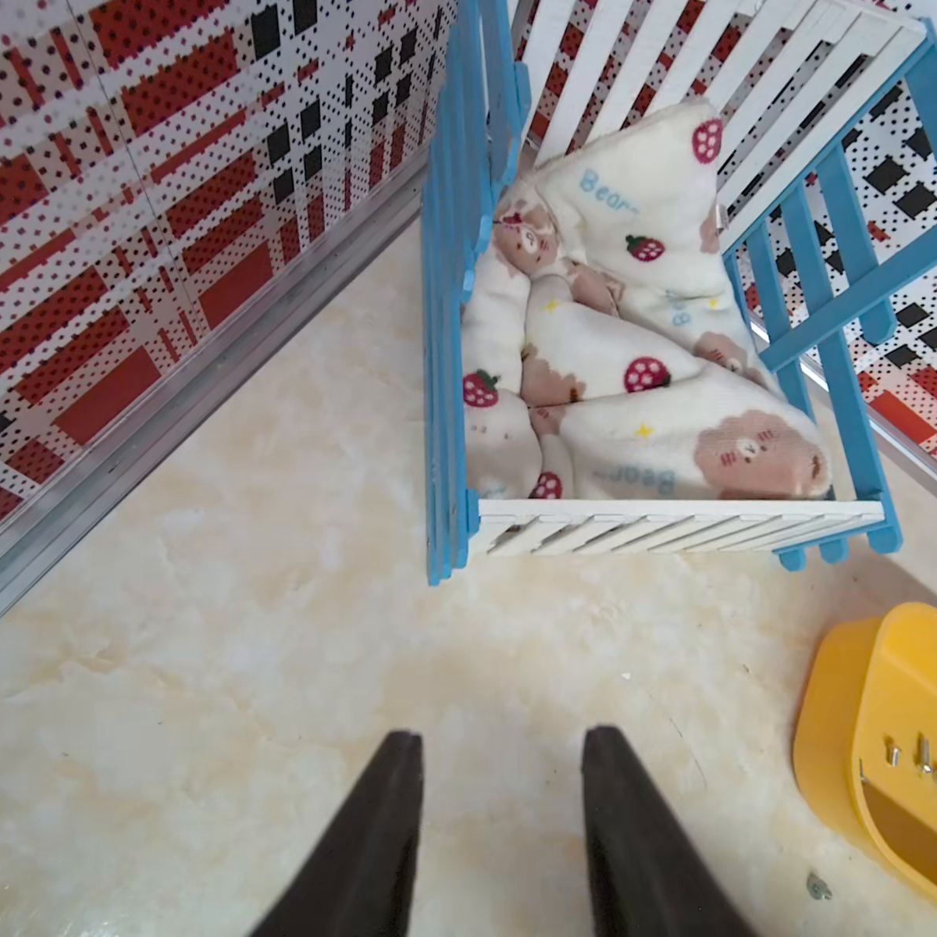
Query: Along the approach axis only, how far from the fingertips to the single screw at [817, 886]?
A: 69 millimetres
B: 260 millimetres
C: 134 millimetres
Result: C
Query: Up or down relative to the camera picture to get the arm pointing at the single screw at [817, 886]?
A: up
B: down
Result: B
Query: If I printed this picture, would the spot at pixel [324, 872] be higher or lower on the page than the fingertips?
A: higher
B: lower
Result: B
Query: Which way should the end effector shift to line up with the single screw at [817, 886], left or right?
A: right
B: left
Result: A
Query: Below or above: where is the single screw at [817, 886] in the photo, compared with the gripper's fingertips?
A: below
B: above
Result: A
